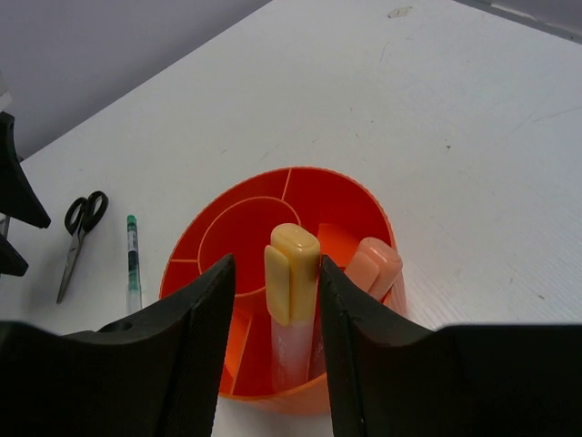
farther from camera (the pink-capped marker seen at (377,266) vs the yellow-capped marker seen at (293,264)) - The pink-capped marker
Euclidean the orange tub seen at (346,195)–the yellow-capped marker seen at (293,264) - 10.4cm
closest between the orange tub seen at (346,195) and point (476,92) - The orange tub seen at (346,195)
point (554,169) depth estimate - 27.8cm
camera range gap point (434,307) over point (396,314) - 16.6cm
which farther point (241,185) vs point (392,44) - Point (392,44)
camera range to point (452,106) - 35.4cm
